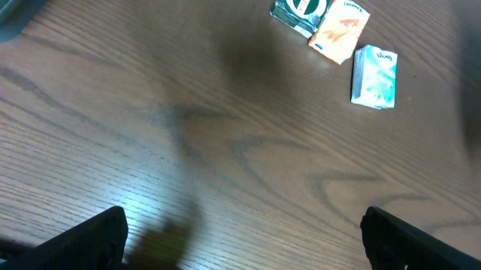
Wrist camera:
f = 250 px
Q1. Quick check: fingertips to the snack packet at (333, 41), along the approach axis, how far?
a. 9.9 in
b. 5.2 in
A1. a

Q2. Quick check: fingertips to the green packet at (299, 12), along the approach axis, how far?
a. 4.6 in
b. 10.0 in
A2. b

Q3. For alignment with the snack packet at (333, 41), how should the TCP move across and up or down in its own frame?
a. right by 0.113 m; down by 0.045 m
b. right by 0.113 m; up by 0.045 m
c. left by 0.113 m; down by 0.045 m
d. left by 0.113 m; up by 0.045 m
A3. b

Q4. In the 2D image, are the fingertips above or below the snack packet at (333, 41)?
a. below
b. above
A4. a

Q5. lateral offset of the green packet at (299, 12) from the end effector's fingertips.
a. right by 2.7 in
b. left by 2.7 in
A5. a

